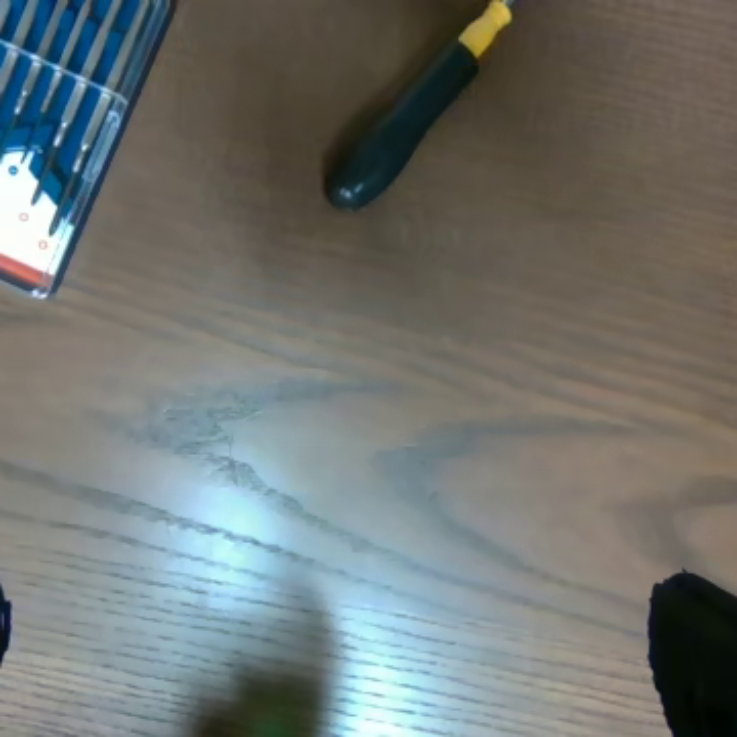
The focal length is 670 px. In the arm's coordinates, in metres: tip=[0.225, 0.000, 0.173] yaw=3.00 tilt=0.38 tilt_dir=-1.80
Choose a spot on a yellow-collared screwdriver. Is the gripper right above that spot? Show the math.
Yellow-collared screwdriver: at (375, 160)
Spot straight below the gripper: (315, 414)
Error right in the image: about 0.022 m
Error up in the image: about 0.100 m
Image right, in the arm's axes = (cos(yaw), sin(yaw)) = (cos(3.00), sin(3.00)) = (-0.990, 0.141)
Image up, in the arm's axes = (-sin(yaw), cos(yaw)) = (-0.141, -0.990)
Move = error right * image right + error up * image up = 0.022 * (-0.990, 0.141) + 0.100 * (-0.141, -0.990) = (-0.036, -0.096) m
Target = tip + move = (0.225, 0.000) + (-0.036, -0.096) = (0.189, -0.096) m
Length of the move = sqrt((-0.036)^2 + (-0.096)^2) = 0.103 m
Lined up (within 0.02 m)? 0.103 >= 0.02, so no
